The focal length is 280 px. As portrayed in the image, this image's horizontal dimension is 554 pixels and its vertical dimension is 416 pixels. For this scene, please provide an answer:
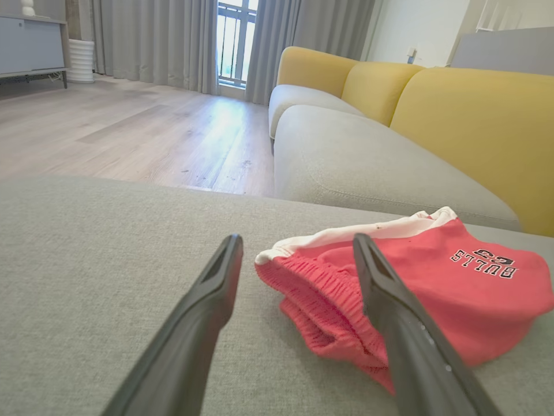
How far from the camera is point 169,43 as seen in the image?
321.2cm

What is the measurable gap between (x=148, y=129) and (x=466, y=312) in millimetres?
1957

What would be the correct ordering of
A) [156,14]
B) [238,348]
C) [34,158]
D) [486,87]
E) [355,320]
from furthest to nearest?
1. [156,14]
2. [34,158]
3. [486,87]
4. [238,348]
5. [355,320]

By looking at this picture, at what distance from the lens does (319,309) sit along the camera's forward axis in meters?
0.164

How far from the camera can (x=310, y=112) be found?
126.7 cm

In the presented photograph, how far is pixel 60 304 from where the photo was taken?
18.6 centimetres

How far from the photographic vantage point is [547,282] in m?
0.238

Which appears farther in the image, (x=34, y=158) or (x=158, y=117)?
(x=158, y=117)

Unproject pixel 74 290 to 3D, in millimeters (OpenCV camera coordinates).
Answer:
(-140, 57, 198)

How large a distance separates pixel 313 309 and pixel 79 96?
2745 mm

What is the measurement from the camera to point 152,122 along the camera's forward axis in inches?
77.37

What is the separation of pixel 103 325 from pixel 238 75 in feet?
12.292

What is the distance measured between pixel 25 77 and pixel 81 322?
10.136 feet

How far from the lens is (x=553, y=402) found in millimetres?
164

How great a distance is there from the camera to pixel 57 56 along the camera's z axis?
2.214 meters

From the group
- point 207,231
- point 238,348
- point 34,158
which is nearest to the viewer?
point 238,348

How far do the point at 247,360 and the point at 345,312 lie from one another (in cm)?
6.9

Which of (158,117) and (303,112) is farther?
(158,117)

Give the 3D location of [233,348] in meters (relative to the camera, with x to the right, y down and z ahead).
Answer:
(-0.027, 0.088, 0.175)

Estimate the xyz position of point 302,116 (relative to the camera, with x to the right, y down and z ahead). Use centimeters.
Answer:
(10.8, -38.0, 118.8)

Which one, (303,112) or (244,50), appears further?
(244,50)

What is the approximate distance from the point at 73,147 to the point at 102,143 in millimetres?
136

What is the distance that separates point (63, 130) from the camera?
153.2 centimetres
